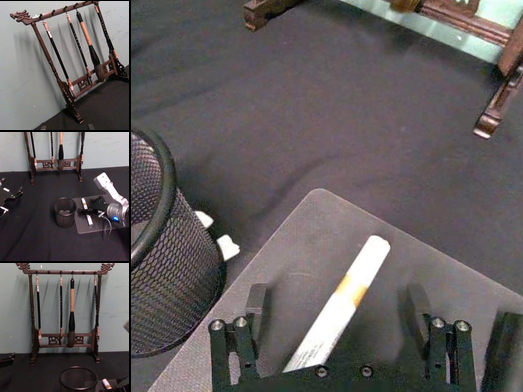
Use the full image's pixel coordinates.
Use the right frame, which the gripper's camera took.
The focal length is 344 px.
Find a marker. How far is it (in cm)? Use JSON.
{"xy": [344, 296], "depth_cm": 18.3}
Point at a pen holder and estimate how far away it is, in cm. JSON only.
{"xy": [132, 264], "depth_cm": 10.9}
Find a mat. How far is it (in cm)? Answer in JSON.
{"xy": [298, 247], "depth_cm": 21.4}
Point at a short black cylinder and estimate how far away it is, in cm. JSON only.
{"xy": [512, 352], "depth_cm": 16.7}
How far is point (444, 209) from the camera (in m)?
0.23
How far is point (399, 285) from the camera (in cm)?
20.2
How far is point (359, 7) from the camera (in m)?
0.38
